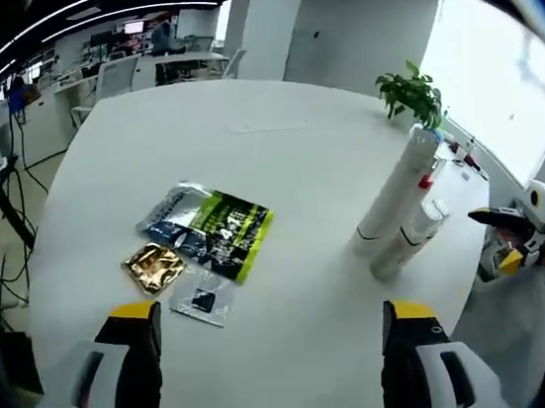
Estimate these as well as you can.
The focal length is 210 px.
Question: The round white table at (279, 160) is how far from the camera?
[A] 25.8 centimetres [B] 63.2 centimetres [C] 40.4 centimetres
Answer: [C]

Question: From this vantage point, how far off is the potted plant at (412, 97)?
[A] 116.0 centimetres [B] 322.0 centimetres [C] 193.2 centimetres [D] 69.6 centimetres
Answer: [D]

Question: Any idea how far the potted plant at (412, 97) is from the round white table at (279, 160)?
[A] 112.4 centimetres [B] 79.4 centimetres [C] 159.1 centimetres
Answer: [B]

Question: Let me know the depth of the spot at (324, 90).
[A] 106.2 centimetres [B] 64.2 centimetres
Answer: [A]

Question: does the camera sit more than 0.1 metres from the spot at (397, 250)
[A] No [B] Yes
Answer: [B]

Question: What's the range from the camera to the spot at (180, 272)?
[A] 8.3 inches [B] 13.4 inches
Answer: [A]

